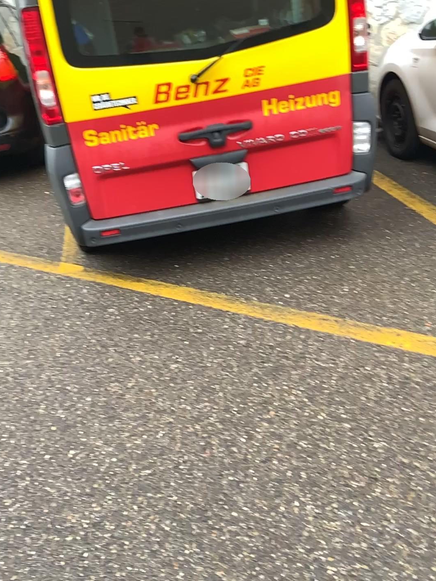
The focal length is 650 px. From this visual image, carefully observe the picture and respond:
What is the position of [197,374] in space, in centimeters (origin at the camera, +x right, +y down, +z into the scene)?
(-9, 36, 277)

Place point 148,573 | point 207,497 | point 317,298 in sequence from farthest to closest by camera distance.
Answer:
point 317,298 → point 207,497 → point 148,573

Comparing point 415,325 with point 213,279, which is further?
point 213,279

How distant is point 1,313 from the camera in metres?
3.53

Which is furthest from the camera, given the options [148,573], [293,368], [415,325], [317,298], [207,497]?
[317,298]

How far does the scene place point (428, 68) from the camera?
428cm

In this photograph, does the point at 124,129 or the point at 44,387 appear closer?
the point at 44,387

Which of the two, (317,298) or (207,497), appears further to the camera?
(317,298)

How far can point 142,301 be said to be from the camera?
348 cm

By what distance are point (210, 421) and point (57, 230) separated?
250cm

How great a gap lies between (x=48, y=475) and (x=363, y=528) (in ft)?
3.62

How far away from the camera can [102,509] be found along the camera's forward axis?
6.97 feet

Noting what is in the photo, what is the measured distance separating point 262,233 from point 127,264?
0.88m

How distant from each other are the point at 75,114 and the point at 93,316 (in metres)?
1.05

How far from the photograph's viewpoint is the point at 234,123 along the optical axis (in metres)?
3.50

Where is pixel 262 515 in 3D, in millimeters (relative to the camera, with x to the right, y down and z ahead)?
(137, 700, 2016)

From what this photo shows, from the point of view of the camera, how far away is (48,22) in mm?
3220

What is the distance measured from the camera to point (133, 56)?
332 cm

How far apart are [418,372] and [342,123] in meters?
1.63

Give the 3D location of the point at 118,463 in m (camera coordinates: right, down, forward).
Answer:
(-0.36, 0.62, 2.32)

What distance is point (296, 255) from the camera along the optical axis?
12.4ft

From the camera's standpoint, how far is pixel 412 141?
4.98 meters

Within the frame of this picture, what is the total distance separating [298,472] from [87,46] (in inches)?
91.9
